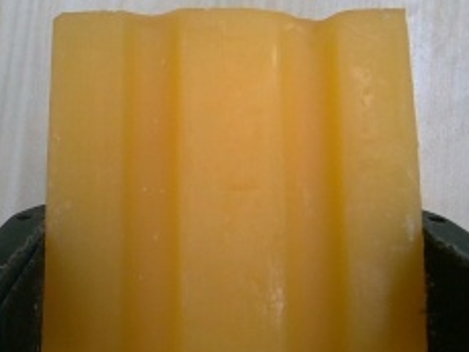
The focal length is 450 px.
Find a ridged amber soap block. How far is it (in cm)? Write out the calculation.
Position in the image: (234, 326)
Opposite edges: (48, 229), (418, 229)
Apparent size = 418 - 48 = 370 px
Actual size: about 6.5 cm
Distance from the camera = focal length * actual size / apparent size = 450 * 6.5 / 370 = 7.9 cm
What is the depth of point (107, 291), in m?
0.08
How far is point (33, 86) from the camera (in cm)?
17.9
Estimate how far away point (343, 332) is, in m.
0.07
